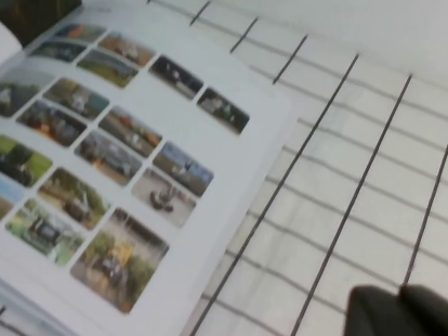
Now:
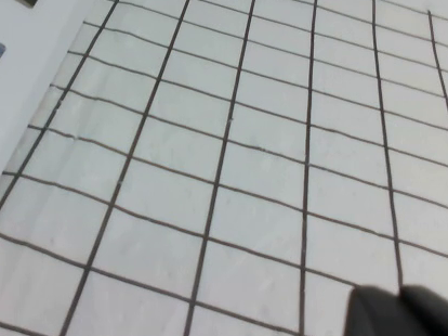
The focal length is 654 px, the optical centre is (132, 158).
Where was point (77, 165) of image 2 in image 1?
[263, 297]
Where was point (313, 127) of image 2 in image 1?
out of view
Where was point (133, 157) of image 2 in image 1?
[314, 296]
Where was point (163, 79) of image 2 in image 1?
[351, 216]
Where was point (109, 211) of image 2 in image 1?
out of view
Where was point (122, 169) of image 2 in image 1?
[303, 307]
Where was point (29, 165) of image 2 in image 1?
[223, 291]
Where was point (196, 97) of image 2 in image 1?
[380, 238]
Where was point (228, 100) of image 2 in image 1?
[412, 246]
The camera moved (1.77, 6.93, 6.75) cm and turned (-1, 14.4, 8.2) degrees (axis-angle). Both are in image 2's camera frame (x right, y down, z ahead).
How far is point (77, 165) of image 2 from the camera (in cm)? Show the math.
Match in image 1: (263, 297)
Lens distortion: small
Without the rotation = (263, 297) rotated by (1, -14.4, -8.2) degrees = (114, 274)
Shift in y = 274 − 165 = 109 px
Pixels from centre = 274 − 158 = 116 px
Depth = (focal length × move down − pixels from centre × move ahead) ÷ shift = (654 × 6.93 − 116 × 6.75) ÷ 109 = (4532.22 − 783) ÷ 109 = 3749.22 ÷ 109 = 34.4 cm
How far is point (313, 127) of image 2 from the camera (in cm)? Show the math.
Match in image 1: out of view, so can't triangulate
Depth by eye ≈ 41.9 cm
